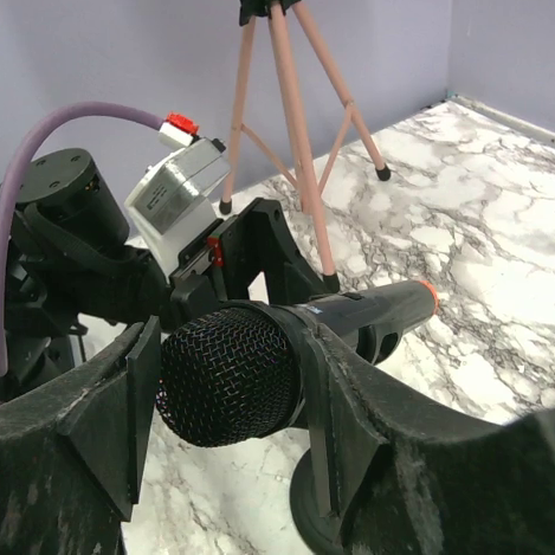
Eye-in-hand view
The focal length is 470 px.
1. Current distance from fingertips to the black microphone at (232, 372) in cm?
1.5 cm from the fingertips.
